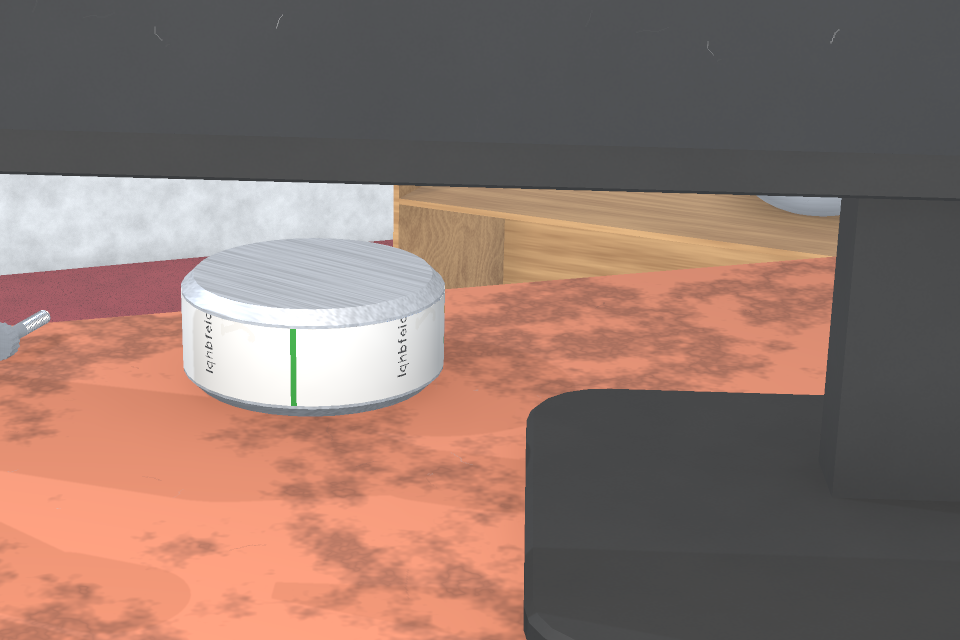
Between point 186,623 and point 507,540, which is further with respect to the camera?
point 507,540

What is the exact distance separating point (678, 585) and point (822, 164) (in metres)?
0.110

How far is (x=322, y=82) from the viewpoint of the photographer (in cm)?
45.6

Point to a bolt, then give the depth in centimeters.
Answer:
(19,332), 62.0 centimeters

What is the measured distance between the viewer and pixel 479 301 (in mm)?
684

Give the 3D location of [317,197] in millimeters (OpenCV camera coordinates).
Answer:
(-345, -260, 3930)

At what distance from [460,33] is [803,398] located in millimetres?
183

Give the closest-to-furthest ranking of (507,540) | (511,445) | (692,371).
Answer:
1. (507,540)
2. (511,445)
3. (692,371)

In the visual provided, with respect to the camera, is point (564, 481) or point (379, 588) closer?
point (379, 588)

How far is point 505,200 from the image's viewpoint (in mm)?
1740

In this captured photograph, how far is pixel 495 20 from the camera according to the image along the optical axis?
449mm

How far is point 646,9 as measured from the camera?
448 millimetres

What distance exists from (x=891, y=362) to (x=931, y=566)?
0.056 metres

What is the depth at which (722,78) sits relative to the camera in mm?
452

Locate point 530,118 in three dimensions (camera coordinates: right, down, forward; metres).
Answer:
(0.012, -0.050, 0.457)

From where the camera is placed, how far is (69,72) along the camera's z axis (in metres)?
0.457

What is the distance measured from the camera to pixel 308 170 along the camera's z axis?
46.3 centimetres

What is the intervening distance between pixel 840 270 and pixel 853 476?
0.182 feet
